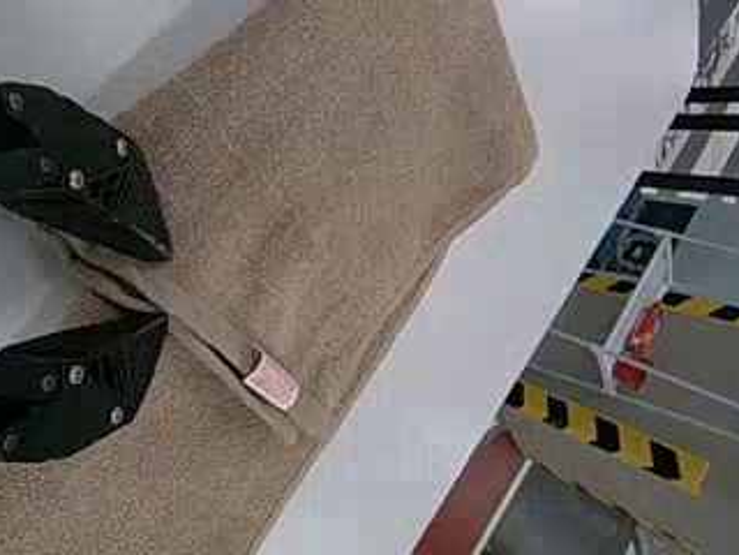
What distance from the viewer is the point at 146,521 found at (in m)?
0.217

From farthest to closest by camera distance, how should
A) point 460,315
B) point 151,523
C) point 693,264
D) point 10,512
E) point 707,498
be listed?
1. point 693,264
2. point 707,498
3. point 460,315
4. point 151,523
5. point 10,512

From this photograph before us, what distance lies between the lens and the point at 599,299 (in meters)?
2.216

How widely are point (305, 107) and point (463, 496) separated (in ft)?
7.924

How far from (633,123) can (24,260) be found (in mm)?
534

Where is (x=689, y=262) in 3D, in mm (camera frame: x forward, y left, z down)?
(2097, -1288, -61)

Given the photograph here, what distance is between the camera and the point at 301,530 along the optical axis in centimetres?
30.3

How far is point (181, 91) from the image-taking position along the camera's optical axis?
182 mm

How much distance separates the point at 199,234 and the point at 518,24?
0.263m

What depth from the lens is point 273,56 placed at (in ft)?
0.664

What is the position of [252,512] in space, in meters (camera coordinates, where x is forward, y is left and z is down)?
(0.262, 0.062, 0.125)

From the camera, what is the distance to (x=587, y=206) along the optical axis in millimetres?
478

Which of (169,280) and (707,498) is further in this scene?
(707,498)

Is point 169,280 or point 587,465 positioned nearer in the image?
point 169,280

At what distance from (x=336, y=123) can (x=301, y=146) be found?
22 millimetres

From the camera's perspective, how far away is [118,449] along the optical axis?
20.0 cm

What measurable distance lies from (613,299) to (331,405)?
2.196 metres

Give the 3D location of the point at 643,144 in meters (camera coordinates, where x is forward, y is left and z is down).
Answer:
(0.538, -0.285, -0.139)

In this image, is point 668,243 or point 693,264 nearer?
point 668,243

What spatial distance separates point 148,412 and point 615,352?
1.728m

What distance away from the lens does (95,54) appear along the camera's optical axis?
16.2cm

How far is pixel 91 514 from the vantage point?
19.8 centimetres

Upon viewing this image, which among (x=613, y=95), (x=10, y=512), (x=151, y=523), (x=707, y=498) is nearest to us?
(x=10, y=512)
